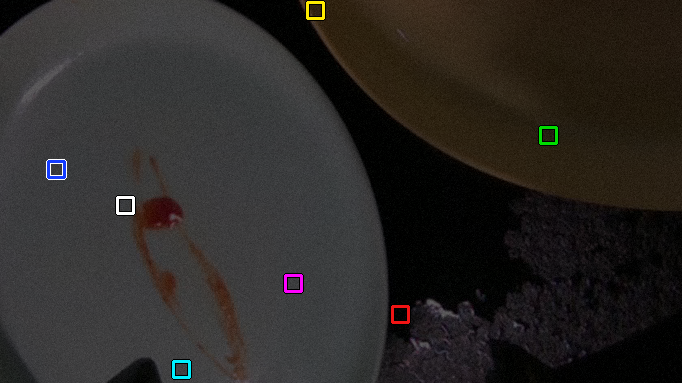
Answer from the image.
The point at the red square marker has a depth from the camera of 6.6 in.
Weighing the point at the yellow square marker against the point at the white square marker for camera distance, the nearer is the point at the yellow square marker.
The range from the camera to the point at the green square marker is 5.3 in.
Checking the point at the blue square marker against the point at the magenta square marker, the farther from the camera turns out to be the point at the blue square marker.
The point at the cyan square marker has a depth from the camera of 7.3 in.
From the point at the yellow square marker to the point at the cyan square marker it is 5.1 in.
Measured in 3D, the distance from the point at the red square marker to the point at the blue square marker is 5.4 in.
